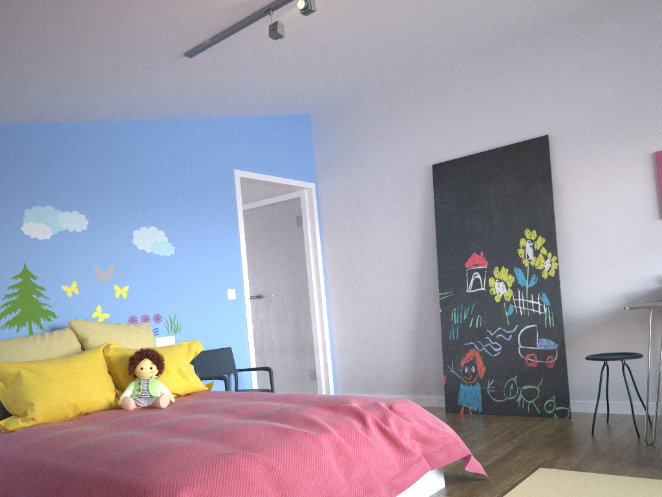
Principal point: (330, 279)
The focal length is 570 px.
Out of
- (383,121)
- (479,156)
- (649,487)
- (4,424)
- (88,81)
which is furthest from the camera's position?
(383,121)

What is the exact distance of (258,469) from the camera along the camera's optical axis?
1897 mm

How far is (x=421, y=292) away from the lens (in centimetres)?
489

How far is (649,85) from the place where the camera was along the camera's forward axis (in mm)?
3780

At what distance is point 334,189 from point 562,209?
2.14 metres

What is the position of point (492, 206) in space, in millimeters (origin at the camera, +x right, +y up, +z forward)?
(1239, 567, 4399)

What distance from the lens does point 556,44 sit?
13.6 ft

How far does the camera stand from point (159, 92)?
353 centimetres

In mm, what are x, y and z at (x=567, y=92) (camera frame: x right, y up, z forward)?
(1700, 1346, 4108)

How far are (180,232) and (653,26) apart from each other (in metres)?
3.54

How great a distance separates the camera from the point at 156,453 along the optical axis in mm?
1930

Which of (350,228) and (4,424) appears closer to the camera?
(4,424)

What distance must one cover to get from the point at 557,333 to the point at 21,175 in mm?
3640

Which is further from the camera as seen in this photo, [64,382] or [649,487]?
[64,382]

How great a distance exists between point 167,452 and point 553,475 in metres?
1.83

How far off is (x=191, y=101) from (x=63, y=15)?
1836 mm

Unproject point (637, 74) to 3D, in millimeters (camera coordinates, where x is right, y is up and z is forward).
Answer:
(2048, 1369, 3822)

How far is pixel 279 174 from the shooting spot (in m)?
5.21

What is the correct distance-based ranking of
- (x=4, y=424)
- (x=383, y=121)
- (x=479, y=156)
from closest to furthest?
(x=4, y=424) < (x=479, y=156) < (x=383, y=121)

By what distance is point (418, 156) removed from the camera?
4887 millimetres

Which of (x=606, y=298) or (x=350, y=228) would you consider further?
(x=350, y=228)

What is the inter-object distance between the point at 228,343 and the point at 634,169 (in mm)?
3192

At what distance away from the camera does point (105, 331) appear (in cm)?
342
